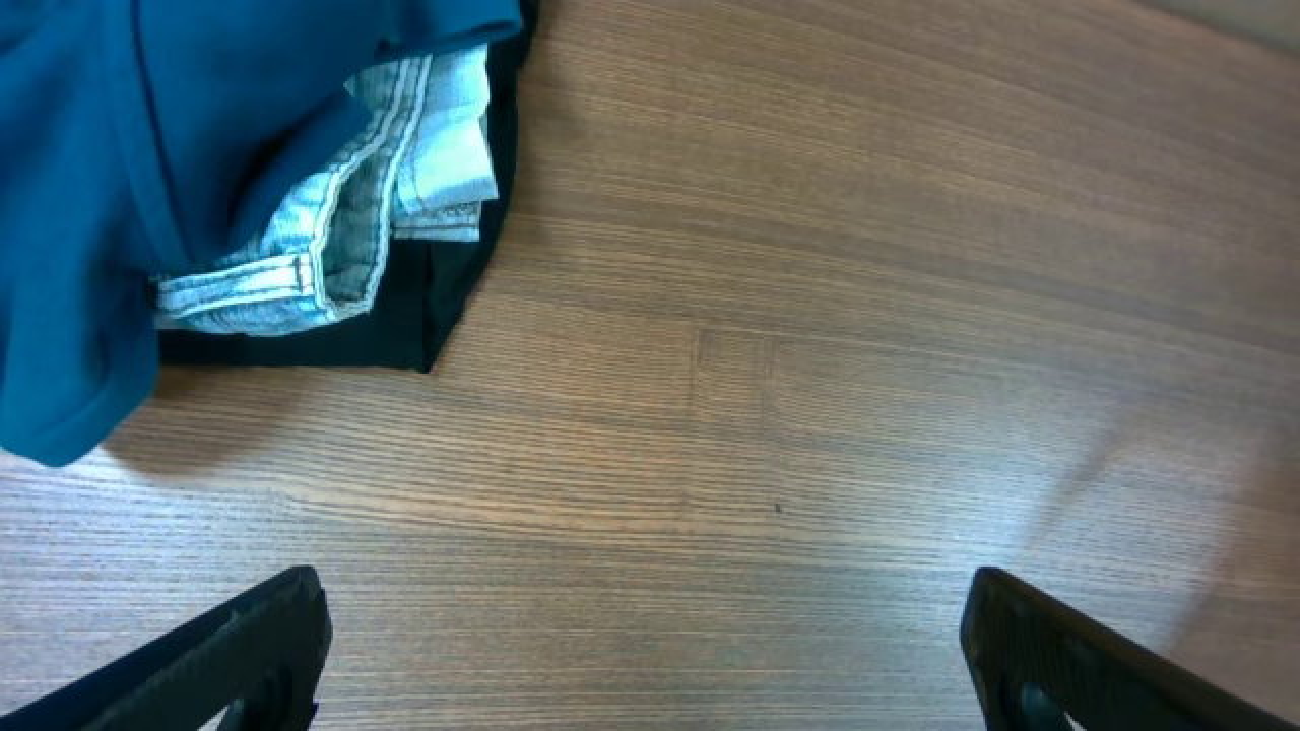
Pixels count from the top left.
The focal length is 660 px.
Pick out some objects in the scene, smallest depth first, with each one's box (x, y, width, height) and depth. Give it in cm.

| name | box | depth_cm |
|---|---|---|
| blue cloth garment | [0, 0, 520, 465] | 15.8 |
| blue cloth garment | [156, 45, 342, 290] | 22.8 |
| black folded cloth | [160, 0, 378, 372] | 25.5 |

